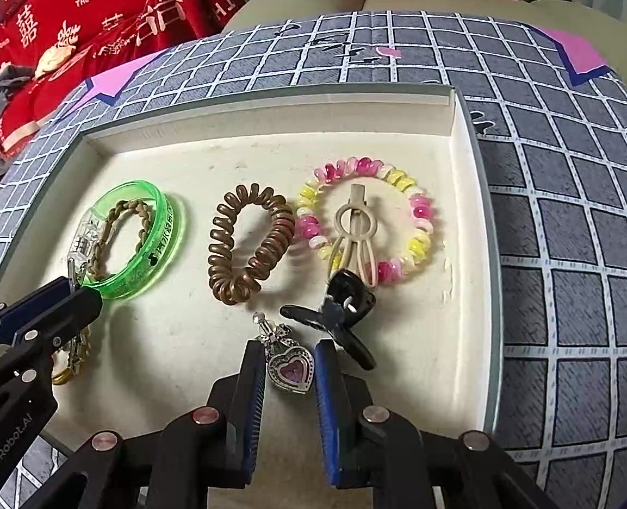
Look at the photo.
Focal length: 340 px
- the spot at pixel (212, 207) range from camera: 18 cm
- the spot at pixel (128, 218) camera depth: 19 cm
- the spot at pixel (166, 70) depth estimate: 32 cm
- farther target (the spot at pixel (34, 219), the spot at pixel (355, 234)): the spot at pixel (34, 219)
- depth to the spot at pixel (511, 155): 17 cm
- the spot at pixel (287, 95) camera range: 18 cm
